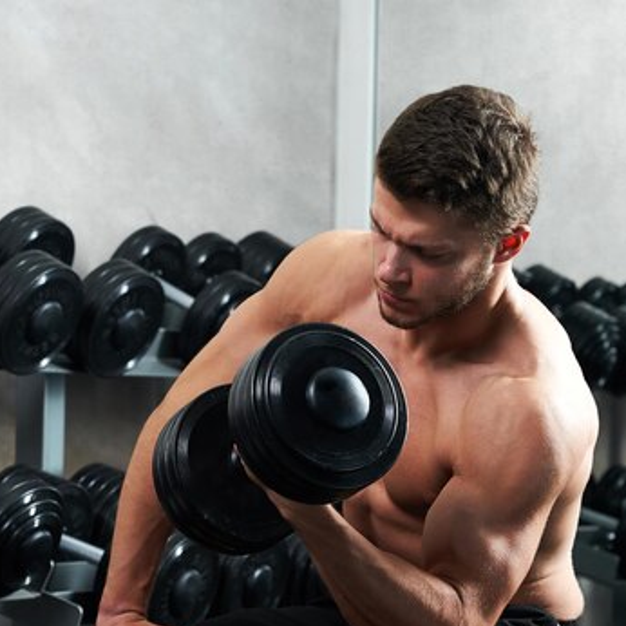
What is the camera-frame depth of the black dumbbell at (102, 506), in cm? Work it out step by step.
Edge pixels: (106, 463), (90, 542)
True size parallel to the image plane: about 17.0 cm
Apparent size = sqrt((106 - 90)^2 + (542 - 463)^2) = 81 px
Focal length: about 1470 px
Distance = focal length * true size / apparent size = 1470 * 17.0 / 81 = 308.5 cm
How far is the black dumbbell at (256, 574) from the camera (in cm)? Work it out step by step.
Edge pixels: (221, 576), (290, 576)
True size parallel to the image plane: about 14.4 cm
Apparent size = 290 - 221 = 69 px
Distance = focal length * true size / apparent size = 1470 * 14.4 / 69 = 306.8 cm
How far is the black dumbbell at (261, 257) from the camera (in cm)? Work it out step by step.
Edge pixels: (275, 234), (244, 272)
True size parallel to the image plane: about 11.9 cm
Apparent size = sqrt((275 - 244)^2 + (272 - 234)^2) = 49 px
Distance = focal length * true size / apparent size = 1470 * 11.9 / 49 = 357.0 cm
